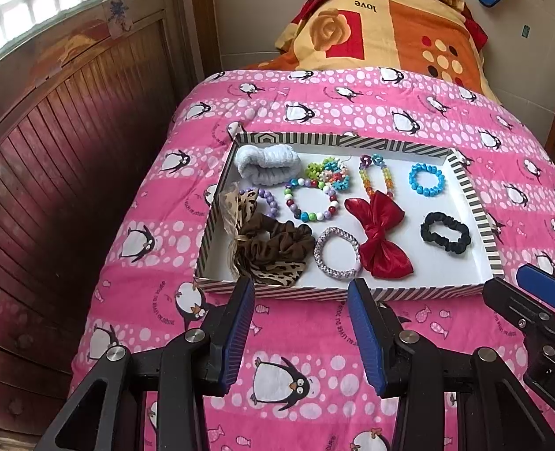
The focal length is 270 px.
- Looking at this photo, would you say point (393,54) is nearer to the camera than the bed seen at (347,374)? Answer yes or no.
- no
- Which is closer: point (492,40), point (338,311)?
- point (338,311)
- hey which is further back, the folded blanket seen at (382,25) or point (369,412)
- the folded blanket seen at (382,25)
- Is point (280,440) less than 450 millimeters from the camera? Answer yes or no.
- yes
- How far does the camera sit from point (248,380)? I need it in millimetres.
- 220 millimeters
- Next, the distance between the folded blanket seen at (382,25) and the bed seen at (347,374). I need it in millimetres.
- 701 millimeters
